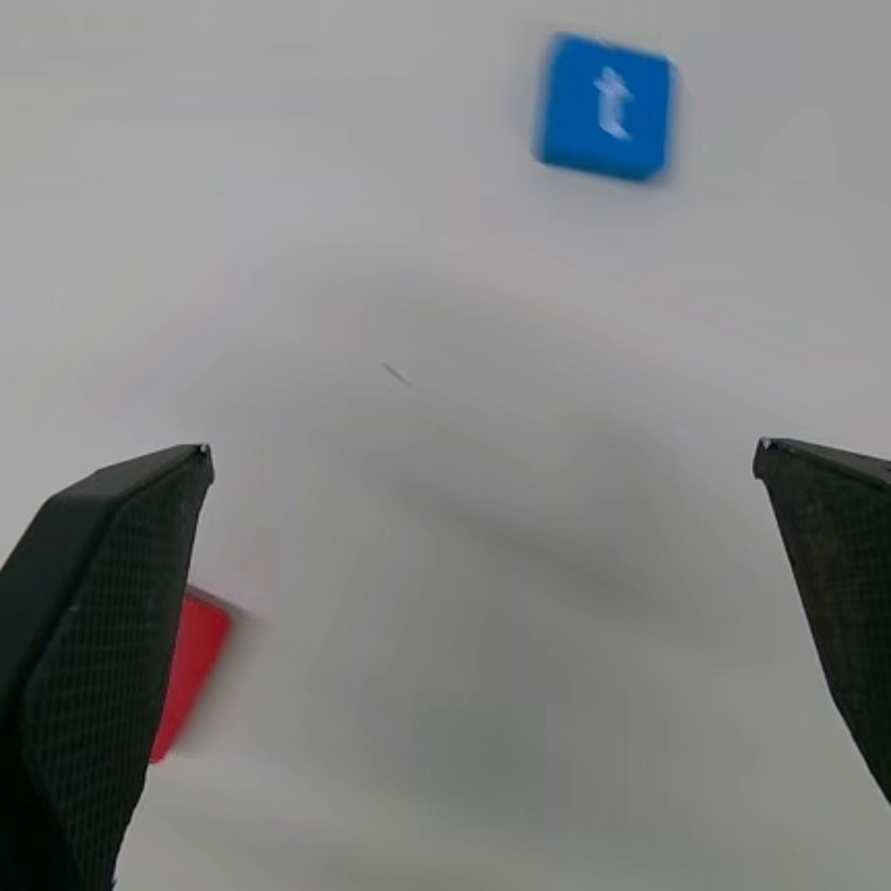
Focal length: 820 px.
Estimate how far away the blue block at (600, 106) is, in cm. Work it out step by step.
Physical size ≈ 3.4 cm
Edges: (544, 96), (668, 120)
Apparent size = sqrt((668 - 544)^2 + (120 - 96)^2) = 126 px
Distance from the camera = focal length * physical size / apparent size = 820 * 3.4 / 126 = 22.1 cm
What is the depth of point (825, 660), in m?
0.088
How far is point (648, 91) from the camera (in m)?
0.210
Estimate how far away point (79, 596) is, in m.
0.064
